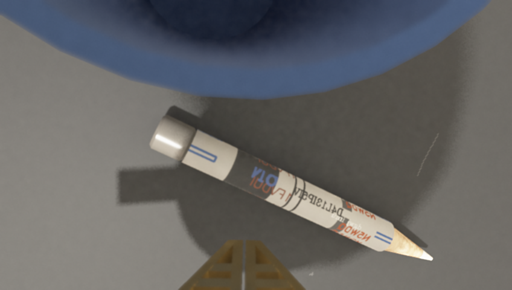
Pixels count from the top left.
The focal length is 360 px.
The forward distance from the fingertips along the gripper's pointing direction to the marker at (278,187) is 27 mm.
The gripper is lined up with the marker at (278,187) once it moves 12 mm to the right and 8 mm up.
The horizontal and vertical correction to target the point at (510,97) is 112 mm to the right and 29 mm up.
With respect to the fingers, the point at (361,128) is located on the right.
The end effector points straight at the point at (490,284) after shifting 114 mm to the right and 55 mm down.
